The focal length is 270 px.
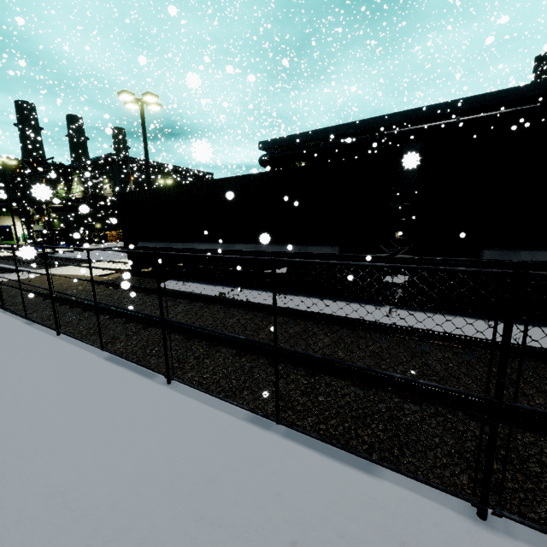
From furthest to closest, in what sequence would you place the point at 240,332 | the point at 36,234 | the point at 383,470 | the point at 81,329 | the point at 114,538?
the point at 36,234, the point at 81,329, the point at 240,332, the point at 383,470, the point at 114,538

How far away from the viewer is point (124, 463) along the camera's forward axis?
2988mm

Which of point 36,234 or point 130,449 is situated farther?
point 36,234

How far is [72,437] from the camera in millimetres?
3389

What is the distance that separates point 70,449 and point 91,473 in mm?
577

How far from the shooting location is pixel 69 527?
2.36 meters

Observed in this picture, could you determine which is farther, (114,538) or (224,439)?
(224,439)

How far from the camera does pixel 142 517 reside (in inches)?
95.7

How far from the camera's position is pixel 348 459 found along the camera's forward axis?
9.75 ft

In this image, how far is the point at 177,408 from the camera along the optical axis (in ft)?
12.7

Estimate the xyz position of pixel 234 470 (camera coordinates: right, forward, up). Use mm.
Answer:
(-407, 2859, -2060)

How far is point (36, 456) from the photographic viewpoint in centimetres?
308

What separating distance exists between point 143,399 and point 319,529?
297 cm

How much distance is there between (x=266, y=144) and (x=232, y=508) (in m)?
29.3

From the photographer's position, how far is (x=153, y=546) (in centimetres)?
222

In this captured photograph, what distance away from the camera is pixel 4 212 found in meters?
47.8

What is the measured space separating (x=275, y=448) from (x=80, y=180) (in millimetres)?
66433

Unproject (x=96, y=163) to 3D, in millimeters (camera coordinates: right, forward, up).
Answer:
(-30679, 47312, 18999)

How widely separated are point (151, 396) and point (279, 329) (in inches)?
117

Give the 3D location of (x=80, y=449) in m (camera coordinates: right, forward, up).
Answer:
(-2.24, 3.17, -2.05)

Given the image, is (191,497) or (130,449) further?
(130,449)

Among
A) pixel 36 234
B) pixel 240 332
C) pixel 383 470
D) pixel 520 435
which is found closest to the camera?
pixel 383 470

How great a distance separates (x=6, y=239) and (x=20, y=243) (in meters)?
20.8
